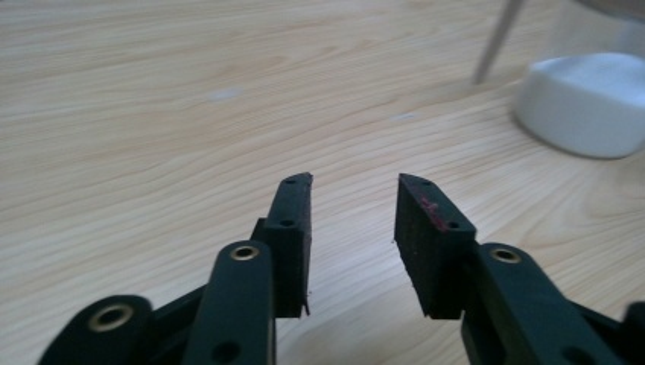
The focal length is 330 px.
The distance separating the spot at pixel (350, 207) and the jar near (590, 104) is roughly 14.5cm.
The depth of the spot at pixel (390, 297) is 13.4cm.
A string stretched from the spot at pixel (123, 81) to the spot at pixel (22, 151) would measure 8.4cm.
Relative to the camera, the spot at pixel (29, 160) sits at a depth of 18.2cm.
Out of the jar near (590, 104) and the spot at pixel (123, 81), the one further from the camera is the spot at pixel (123, 81).
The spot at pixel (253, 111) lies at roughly 22.1cm from the camera.
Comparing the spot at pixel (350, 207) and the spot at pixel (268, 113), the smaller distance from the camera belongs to the spot at pixel (350, 207).
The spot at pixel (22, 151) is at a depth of 18.7cm.
